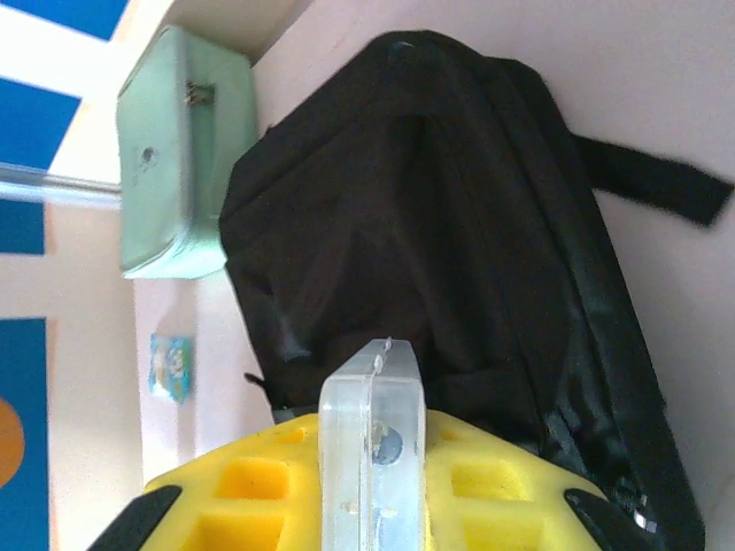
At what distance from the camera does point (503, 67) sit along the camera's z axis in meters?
0.23

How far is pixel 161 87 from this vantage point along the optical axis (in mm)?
490

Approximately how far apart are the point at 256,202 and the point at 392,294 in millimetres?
155

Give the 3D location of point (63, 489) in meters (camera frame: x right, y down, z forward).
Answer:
(-0.479, 0.341, 0.710)

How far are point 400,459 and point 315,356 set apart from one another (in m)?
0.28

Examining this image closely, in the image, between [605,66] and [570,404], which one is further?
[605,66]

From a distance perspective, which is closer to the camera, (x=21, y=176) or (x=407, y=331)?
(x=407, y=331)

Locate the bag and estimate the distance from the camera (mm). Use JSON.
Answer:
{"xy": [459, 207], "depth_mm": 241}

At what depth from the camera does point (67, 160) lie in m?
0.75

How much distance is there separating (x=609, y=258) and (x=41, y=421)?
84.3 centimetres

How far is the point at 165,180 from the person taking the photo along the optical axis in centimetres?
47.4

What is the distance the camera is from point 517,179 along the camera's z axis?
21.3 centimetres

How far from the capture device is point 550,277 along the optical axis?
7.89 inches

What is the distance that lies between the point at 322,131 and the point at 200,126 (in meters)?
0.22

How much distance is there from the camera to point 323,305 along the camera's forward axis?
1.022 feet

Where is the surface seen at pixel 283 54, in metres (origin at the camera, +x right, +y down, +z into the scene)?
(-0.090, -0.241, 0.490)

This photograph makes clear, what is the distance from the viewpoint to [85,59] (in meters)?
0.54

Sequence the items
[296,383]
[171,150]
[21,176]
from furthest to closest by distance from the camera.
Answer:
[21,176]
[171,150]
[296,383]

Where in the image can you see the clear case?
(373, 436)
